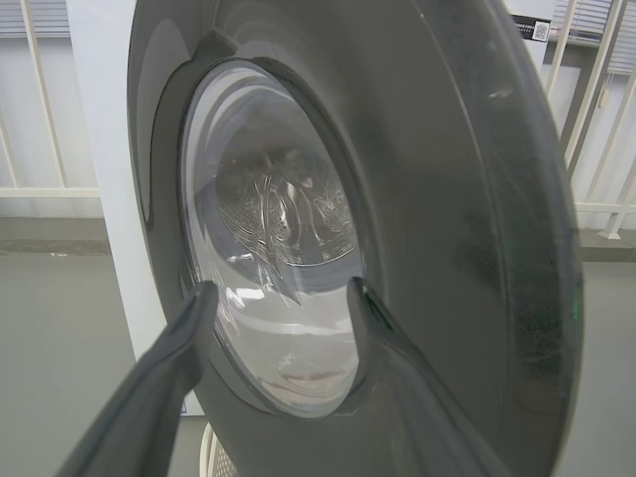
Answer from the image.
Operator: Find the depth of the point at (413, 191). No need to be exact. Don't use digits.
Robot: Eleven centimetres
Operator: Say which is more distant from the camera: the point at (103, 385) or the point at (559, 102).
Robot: The point at (559, 102)
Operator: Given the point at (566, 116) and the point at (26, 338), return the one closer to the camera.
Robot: The point at (26, 338)
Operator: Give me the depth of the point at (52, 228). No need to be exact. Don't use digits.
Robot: One hundred seventeen centimetres
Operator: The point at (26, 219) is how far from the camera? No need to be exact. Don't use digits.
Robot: One hundred twenty-two centimetres
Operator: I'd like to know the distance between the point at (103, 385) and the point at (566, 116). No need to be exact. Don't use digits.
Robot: One hundred sixty-three centimetres
